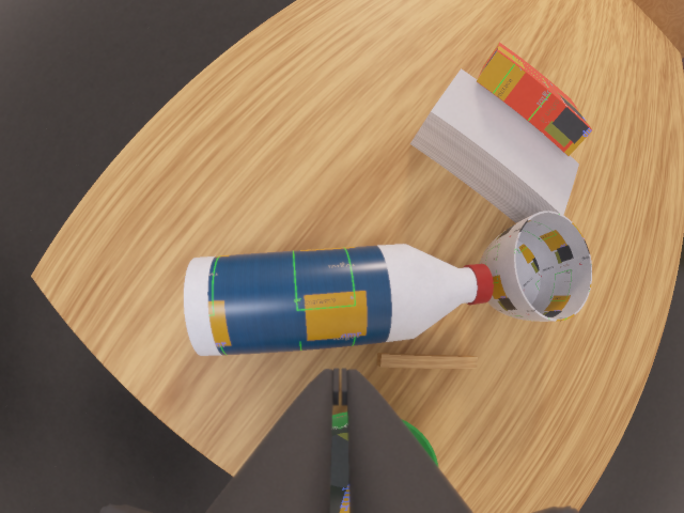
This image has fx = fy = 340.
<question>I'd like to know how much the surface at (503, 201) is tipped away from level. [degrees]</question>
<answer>90°</answer>
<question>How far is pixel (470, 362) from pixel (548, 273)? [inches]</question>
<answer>5 inches</answer>
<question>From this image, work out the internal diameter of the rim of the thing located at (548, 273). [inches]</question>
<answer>3 inches</answer>
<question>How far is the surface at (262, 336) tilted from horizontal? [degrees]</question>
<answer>39°</answer>
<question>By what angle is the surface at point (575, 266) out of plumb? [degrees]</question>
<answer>2°</answer>
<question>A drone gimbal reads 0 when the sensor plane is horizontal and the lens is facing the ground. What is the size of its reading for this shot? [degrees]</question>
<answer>12°</answer>
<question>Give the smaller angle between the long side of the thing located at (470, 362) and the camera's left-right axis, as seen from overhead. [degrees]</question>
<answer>5°</answer>
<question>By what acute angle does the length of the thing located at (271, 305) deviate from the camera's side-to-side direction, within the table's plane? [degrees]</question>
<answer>5°</answer>
